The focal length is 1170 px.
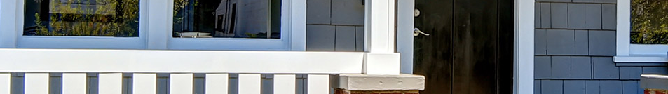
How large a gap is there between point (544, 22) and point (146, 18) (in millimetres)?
1957

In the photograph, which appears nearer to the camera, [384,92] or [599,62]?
[384,92]

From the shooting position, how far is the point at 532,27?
5.84 meters

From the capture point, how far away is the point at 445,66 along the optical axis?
601 cm

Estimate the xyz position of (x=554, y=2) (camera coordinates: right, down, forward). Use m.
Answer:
(1.12, -0.23, 5.85)

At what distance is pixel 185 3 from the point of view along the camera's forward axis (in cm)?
550

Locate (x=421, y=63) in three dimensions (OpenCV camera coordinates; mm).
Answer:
(447, 85, 5978)

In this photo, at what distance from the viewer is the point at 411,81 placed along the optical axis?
4.31 meters

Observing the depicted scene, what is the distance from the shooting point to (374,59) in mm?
4332

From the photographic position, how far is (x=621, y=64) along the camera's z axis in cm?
595

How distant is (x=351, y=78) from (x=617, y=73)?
7.24 ft

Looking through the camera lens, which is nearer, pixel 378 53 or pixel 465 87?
pixel 378 53

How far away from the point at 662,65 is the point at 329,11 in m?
1.81

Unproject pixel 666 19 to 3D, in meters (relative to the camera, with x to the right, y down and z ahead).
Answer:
(1.74, -0.14, 6.01)

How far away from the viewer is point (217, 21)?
18.1 feet

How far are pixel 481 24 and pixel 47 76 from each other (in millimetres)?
2470

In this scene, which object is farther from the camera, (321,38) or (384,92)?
(321,38)

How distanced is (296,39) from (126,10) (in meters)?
0.78

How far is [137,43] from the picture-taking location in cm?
547

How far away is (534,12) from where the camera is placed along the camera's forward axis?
5.84 meters

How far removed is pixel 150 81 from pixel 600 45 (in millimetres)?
2578
